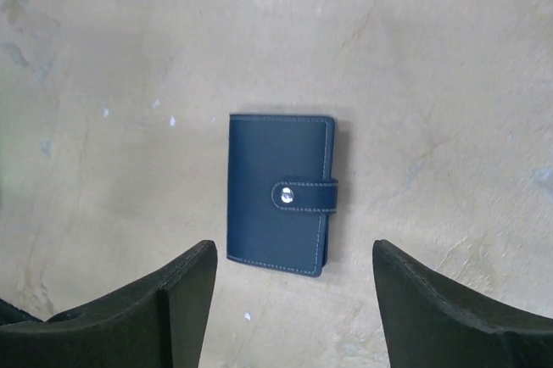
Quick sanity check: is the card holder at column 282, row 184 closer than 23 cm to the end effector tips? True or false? true
